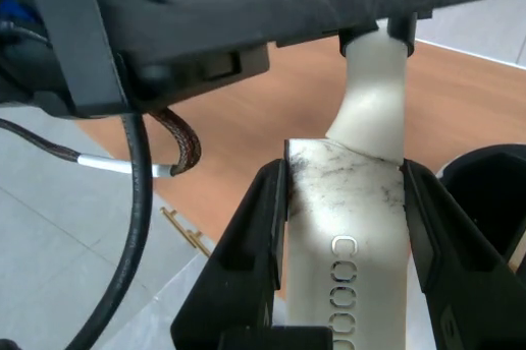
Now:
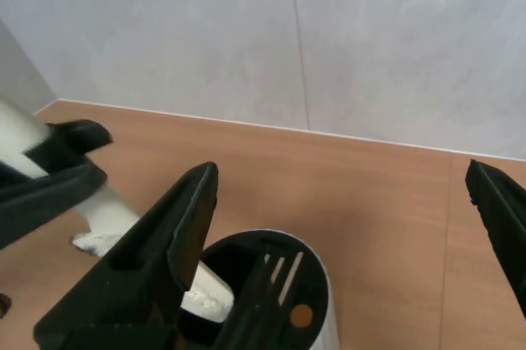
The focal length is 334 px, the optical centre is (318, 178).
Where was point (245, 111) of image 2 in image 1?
[441, 28]
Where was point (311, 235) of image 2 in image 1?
hidden
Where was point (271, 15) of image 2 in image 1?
out of view
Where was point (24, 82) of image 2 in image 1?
out of view
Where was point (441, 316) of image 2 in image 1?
out of view
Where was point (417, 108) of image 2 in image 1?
out of view
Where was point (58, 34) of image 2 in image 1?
out of view
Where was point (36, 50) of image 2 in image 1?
out of view
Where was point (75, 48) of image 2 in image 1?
out of view
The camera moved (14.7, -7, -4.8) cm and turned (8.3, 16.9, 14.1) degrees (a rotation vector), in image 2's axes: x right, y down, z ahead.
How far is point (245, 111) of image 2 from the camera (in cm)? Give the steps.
In image 1: (441, 28)
Lens distortion: small
Corrected for the turn = (441, 28) rotated by (-8.3, -16.9, -14.1) degrees = (305, 77)
Shift in x = 305 - 245 = 60 px
Pixels from centre = 305 - 318 = -13 px
Depth = (focal length * move right - pixels from centre * move ahead) / shift = (334 * 14.7 - (-13) * (-4.8)) / 60 = (4909.8 - 62.4) / 60 = 4847.4 / 60 = 80.8 cm
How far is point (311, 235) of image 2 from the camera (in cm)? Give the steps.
In image 1: hidden, so can't triangulate
Estimated depth ≈ 59.9 cm
